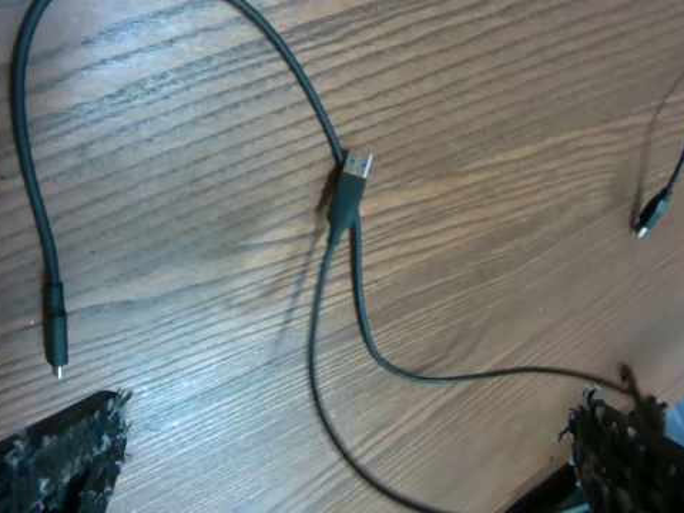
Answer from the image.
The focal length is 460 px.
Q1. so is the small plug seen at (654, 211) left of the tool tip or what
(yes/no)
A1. no

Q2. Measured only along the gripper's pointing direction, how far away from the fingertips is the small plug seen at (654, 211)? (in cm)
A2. About 29.5 cm.

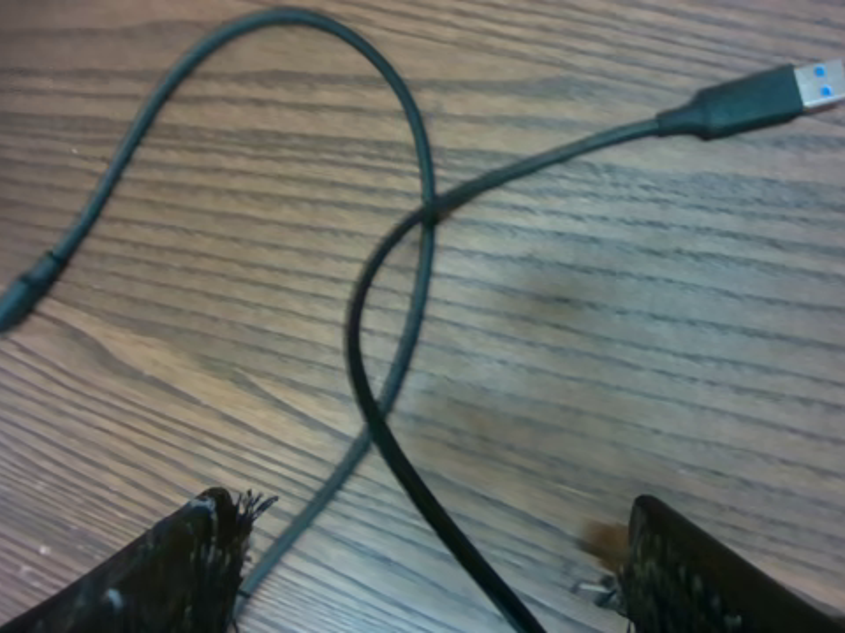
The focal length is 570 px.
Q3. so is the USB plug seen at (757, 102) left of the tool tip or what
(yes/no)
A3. no

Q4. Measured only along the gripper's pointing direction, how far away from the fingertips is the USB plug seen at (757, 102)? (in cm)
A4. About 9.6 cm.

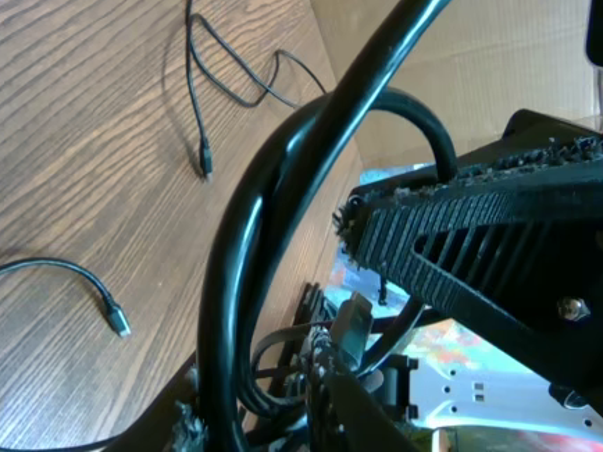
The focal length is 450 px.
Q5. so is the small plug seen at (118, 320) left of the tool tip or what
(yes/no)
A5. yes

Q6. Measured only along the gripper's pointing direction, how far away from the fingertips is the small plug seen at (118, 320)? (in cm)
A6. About 20.5 cm.

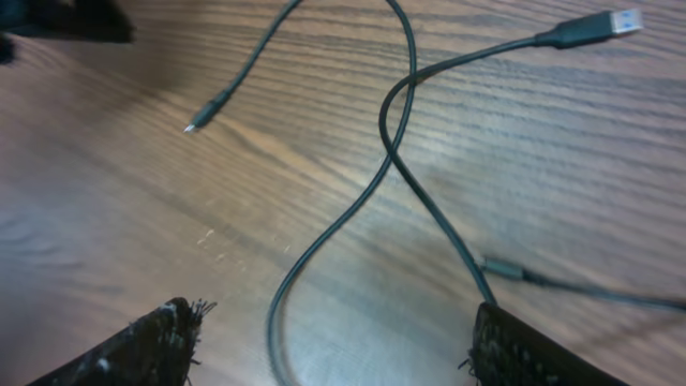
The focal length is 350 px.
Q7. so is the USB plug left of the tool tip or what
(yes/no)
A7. no

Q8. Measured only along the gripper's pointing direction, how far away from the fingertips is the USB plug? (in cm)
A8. About 13.7 cm.

